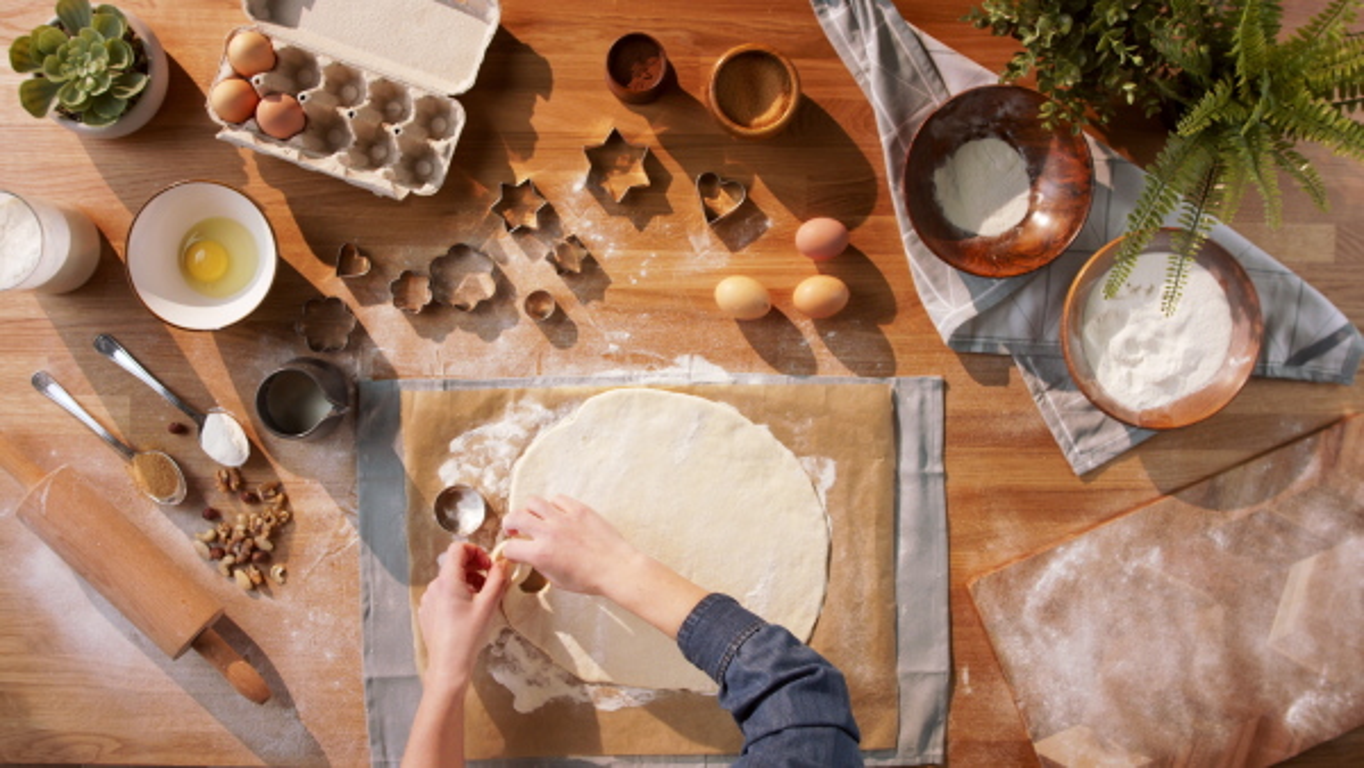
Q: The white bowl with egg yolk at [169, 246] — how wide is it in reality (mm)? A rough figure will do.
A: approximately 144 millimeters
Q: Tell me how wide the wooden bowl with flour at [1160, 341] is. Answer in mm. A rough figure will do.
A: approximately 197 millimeters
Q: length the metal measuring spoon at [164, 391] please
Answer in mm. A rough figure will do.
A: approximately 192 millimeters
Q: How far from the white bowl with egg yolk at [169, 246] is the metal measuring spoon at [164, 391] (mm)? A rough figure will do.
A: approximately 145 millimeters
